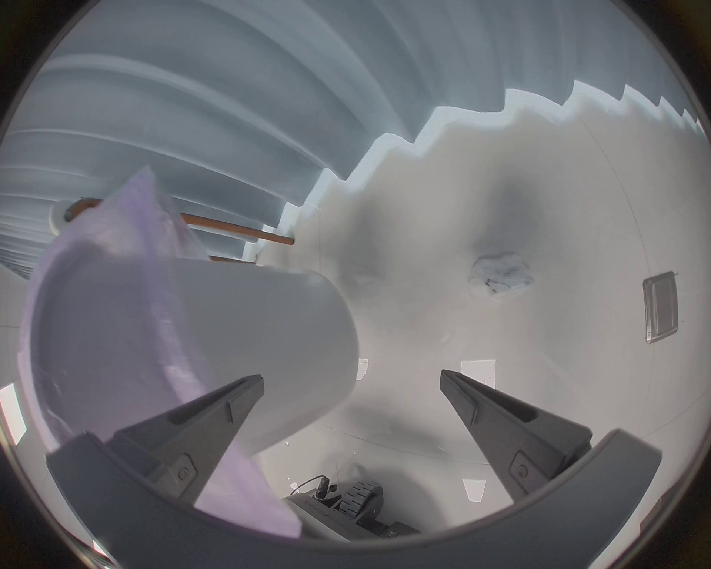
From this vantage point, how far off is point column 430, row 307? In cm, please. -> The camera is 38cm from point column 430, row 307.
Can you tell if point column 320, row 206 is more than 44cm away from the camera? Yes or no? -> Yes
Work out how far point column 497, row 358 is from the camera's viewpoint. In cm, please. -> 28cm or so.
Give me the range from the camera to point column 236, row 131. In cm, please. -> It's roughly 35cm from the lens.
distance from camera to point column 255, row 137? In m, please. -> I'd say 0.39m.
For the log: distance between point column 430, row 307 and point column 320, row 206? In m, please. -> My estimate is 0.49m.
